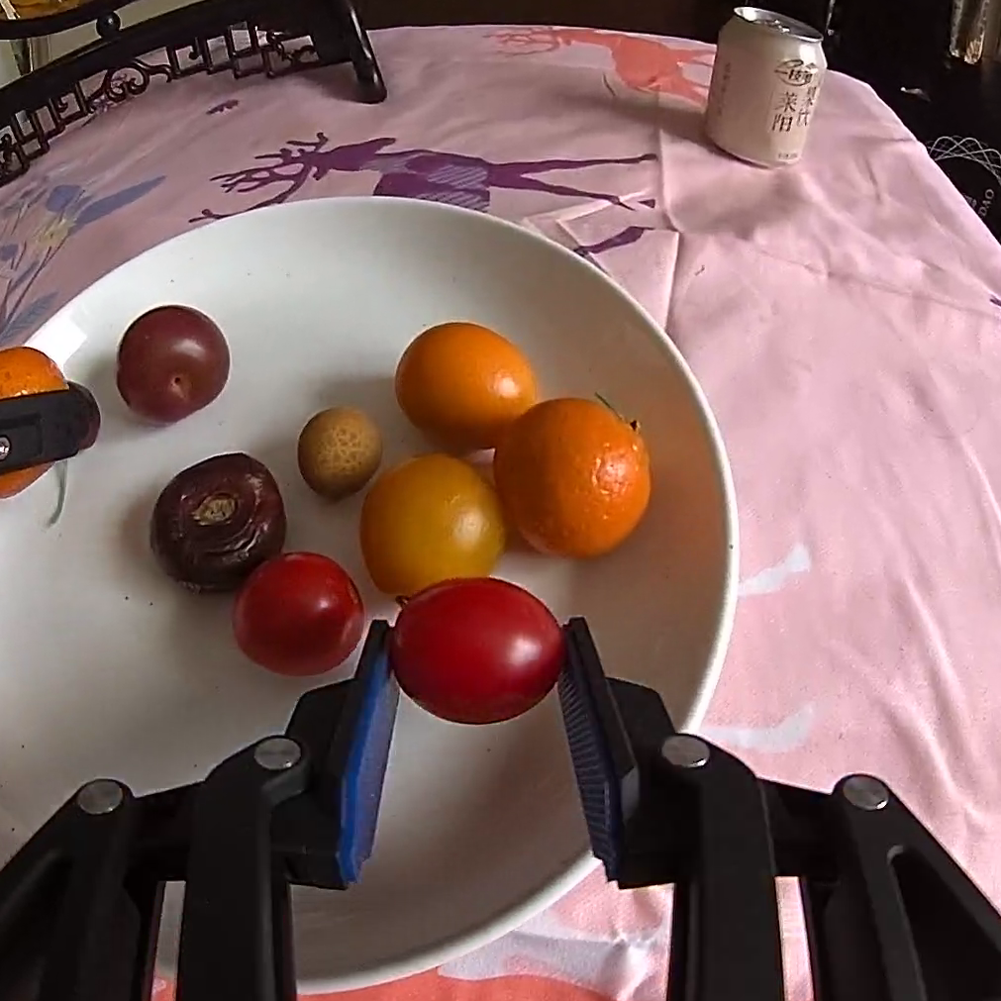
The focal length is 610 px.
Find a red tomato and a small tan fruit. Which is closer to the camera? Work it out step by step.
Red tomato: pixel (474, 648), depth ≈ 10.2 cm
Small tan fruit: pixel (341, 452), depth ≈ 16.4 cm
Depths: 10.2 < 16.4
Closer to the camera: red tomato
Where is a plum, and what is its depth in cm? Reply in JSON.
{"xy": [172, 363], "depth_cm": 17.4}
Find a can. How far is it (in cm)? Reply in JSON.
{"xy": [766, 88], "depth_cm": 25.4}
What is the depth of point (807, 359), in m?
0.207
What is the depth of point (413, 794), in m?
0.133
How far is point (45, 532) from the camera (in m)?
0.173
